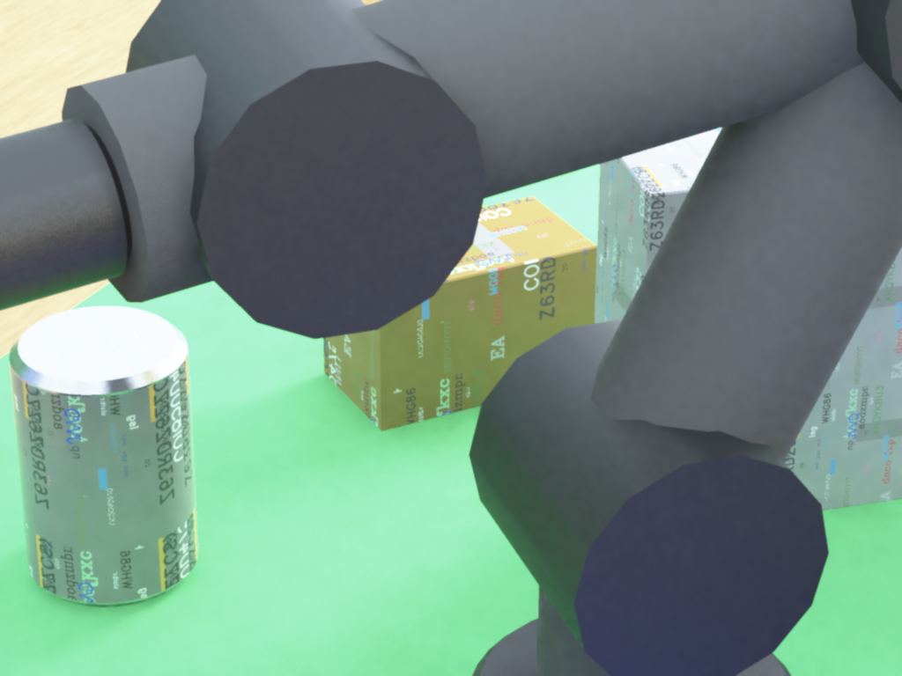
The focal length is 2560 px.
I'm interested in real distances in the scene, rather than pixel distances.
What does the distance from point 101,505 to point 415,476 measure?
17.8 centimetres

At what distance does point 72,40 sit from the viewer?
13.254 ft

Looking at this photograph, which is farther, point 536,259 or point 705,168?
point 536,259

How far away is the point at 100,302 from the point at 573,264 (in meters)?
0.265

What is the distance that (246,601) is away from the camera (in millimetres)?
1089

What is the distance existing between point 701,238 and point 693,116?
0.053m

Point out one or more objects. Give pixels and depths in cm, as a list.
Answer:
- box (471, 319): 121.2 cm

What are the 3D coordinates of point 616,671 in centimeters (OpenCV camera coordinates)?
(5.8, 11.7, 89.7)

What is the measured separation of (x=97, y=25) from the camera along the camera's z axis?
13.453ft

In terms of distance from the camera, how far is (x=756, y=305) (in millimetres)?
873

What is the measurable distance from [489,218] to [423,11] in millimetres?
422

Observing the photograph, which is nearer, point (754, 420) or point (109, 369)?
point (754, 420)

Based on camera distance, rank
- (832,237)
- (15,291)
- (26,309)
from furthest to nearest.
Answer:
1. (26,309)
2. (832,237)
3. (15,291)

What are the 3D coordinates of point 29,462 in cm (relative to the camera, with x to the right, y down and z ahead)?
(-17.5, 5.2, 106.2)

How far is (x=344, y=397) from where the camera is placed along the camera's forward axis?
4.086 feet

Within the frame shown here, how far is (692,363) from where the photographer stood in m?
0.882

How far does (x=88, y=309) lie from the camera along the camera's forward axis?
3.572ft

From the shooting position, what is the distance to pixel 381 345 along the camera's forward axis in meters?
1.194
